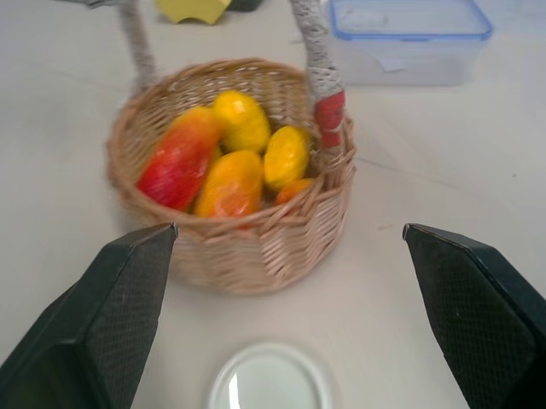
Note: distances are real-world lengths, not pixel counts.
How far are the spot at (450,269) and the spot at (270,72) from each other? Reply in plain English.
29.4 cm
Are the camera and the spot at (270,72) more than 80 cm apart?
No
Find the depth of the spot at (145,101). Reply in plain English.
Around 30.3 cm.
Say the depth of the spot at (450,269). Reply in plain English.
It's 7.6 cm away.
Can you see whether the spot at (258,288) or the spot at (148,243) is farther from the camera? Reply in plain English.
The spot at (258,288) is the farther one.
